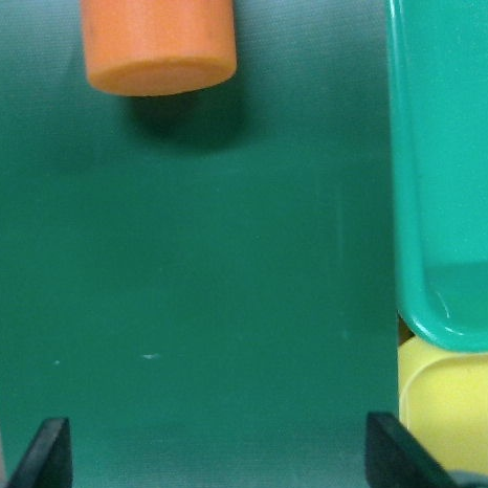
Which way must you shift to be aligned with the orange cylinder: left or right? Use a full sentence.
From the hand's current position, the orange cylinder is to the left.
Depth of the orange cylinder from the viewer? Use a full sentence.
From the viewpoint of this photo, the orange cylinder is 12.4 cm away.
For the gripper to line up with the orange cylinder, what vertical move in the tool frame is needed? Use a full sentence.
The vertical component of the orange cylinder's offset from the gripper axis, in the wrist image, is 11.3 cm up.
